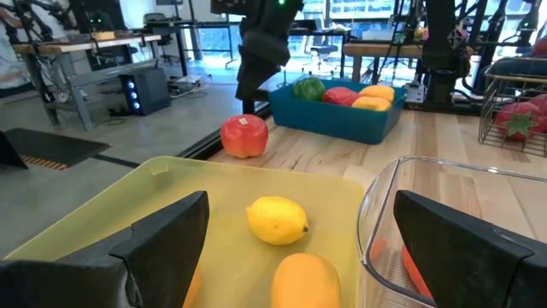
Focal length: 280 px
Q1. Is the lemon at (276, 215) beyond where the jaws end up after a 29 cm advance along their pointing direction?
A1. No.

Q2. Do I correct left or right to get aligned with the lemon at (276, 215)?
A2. Left, no doubt.

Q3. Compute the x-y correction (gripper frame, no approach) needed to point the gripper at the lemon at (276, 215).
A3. Go 1.0 cm left and 9.3 cm down.

